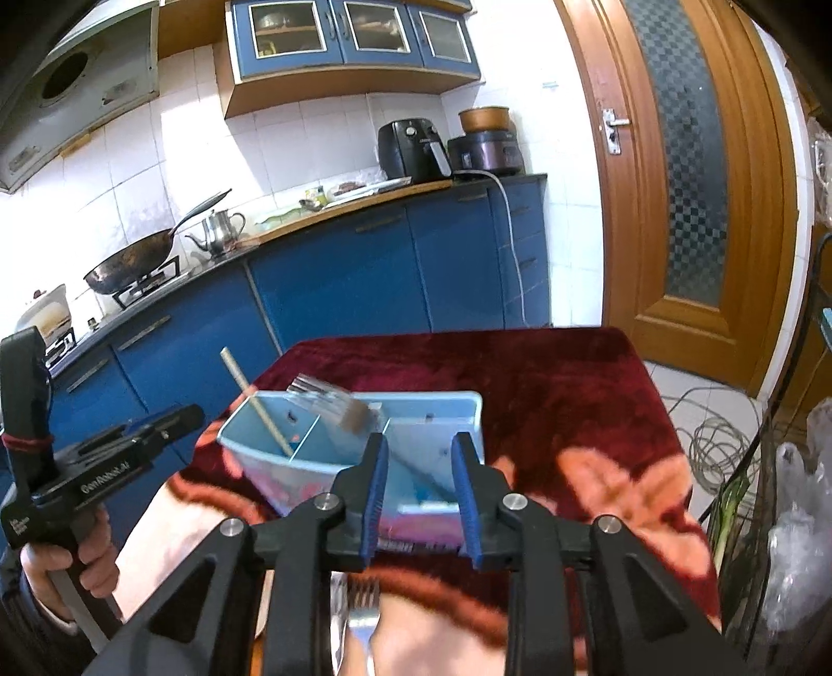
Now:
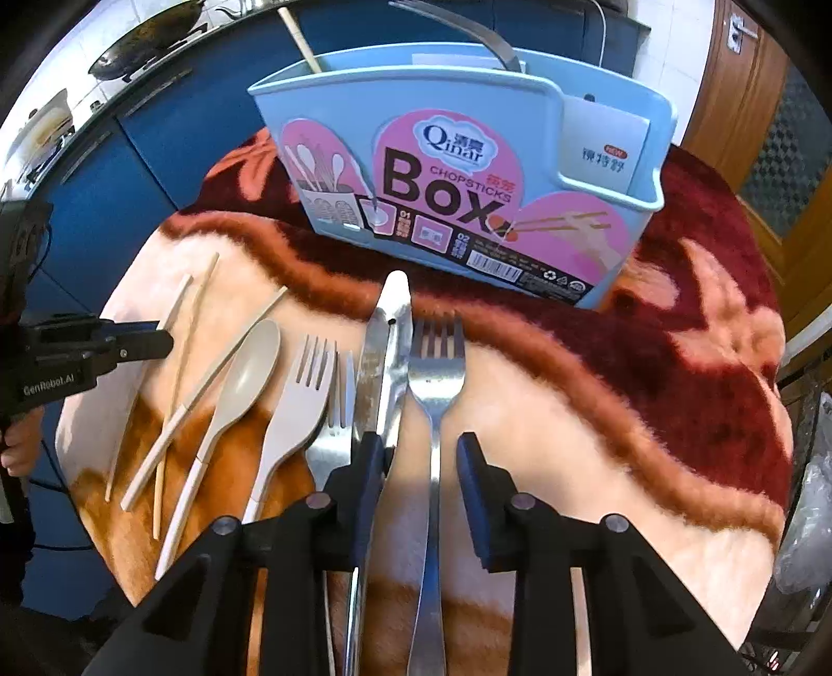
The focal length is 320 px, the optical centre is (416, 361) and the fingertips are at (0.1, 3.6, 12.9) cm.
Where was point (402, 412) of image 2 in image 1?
[347, 639]
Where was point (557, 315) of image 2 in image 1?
[441, 567]
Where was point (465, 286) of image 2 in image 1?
[381, 557]
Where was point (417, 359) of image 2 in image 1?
[351, 609]
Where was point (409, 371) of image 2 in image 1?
[347, 616]
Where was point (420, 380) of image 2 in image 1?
[354, 621]
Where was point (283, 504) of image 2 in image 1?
out of view
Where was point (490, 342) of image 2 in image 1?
[398, 592]
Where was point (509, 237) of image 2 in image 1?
[392, 534]
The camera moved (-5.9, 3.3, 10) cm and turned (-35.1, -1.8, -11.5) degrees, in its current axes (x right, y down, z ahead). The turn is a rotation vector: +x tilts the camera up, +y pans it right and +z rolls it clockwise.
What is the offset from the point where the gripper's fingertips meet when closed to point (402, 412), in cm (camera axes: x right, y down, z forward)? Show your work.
Match in image 1: (347, 639)
Lens distortion: too large to triangulate
Depth by eye ≈ 13.2 cm
Right of the camera = (x - centre x) · depth / focal length = (402 - 416) · 13.2 / 320 = -0.6 cm
Down from the camera = (y - centre y) · depth / focal length = (412 - 361) · 13.2 / 320 = 2.1 cm
From the fingertips = (right, down, depth) - fingertips = (-0.6, 2.1, 13.2) - (0.1, 3.6, 12.9) = (-0.7, -1.5, 0.3) cm
Between the fingers? maybe
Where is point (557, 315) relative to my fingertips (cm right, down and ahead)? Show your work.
Match in image 1: (441, 567)
Lens distortion: too large to triangulate
Depth by eye ≈ 14.4 cm
Right of the camera ≈ 6.9 cm
Down from the camera ≈ -2.2 cm
From the fingertips = (right, down, depth) - fingertips = (6.9, -2.2, 14.4) - (0.1, 3.6, 12.9) = (6.8, -5.8, 1.5) cm
Between the fingers? no
